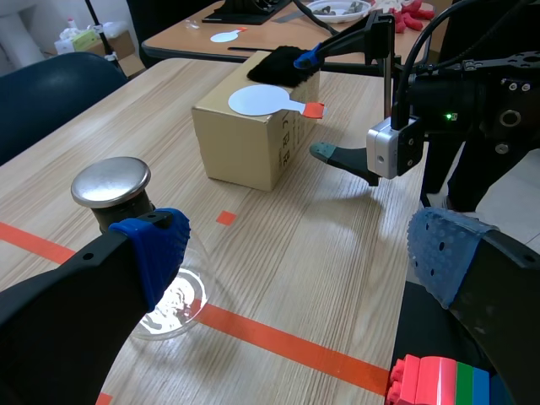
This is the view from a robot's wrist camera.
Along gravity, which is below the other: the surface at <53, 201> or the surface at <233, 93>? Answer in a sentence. The surface at <53, 201> is lower.
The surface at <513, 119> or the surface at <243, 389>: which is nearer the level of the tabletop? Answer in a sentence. It's the surface at <243, 389>.
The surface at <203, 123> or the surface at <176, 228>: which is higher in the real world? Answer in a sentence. It's the surface at <176, 228>.
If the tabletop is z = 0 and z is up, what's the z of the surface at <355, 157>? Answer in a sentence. Its height is 0.046 metres.
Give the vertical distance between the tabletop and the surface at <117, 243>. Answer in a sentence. Its height is 0.215 metres.
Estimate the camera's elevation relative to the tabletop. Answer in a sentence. It's 0.281 metres up.
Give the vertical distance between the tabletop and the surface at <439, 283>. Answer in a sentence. It's 0.189 metres up.
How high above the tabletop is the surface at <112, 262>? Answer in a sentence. It's 0.214 metres up.
